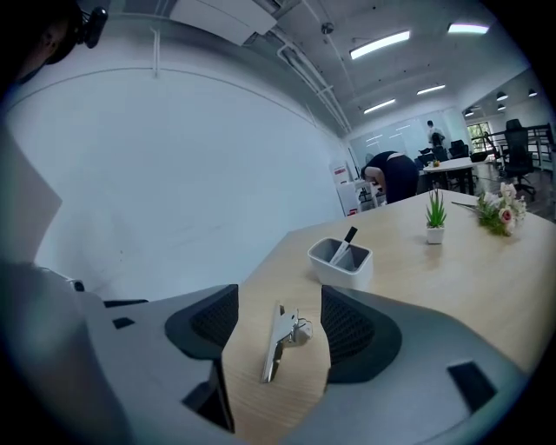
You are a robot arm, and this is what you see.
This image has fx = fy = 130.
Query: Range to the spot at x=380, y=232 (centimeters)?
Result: Maybe 40.2 cm.
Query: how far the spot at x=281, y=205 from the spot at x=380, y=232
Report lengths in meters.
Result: About 0.726 m apart.
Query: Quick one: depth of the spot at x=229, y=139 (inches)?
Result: Looks like 30.0 in.
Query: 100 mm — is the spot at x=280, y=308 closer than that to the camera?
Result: Nope
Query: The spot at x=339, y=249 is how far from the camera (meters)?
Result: Depth: 0.300 m.
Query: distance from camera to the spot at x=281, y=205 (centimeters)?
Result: The depth is 102.3 cm.
